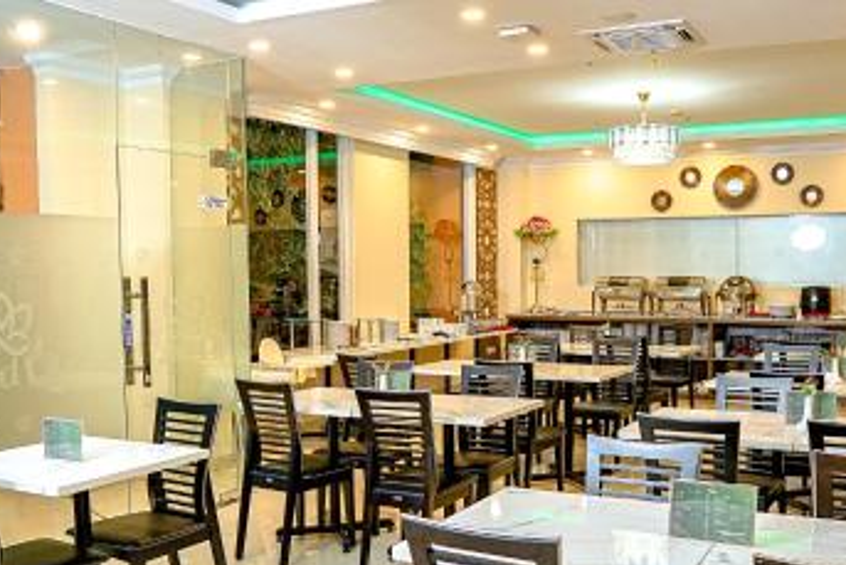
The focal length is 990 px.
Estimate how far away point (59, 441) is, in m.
3.79
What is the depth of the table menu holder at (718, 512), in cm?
263.1
